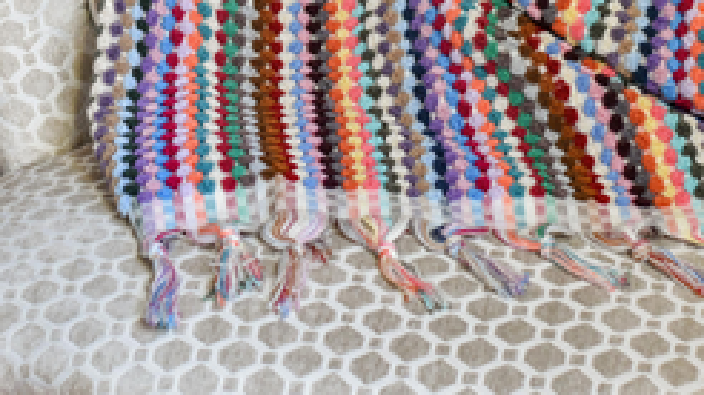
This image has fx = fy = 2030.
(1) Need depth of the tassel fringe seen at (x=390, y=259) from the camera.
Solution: 1.43 meters
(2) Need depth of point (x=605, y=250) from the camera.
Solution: 1.45 meters
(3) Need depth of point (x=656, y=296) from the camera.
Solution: 1.40 meters
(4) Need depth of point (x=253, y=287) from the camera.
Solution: 1.40 meters
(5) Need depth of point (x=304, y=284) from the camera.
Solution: 1.40 meters
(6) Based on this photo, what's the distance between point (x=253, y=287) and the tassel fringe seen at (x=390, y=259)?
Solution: 0.10 meters
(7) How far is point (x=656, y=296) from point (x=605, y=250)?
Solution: 0.06 meters
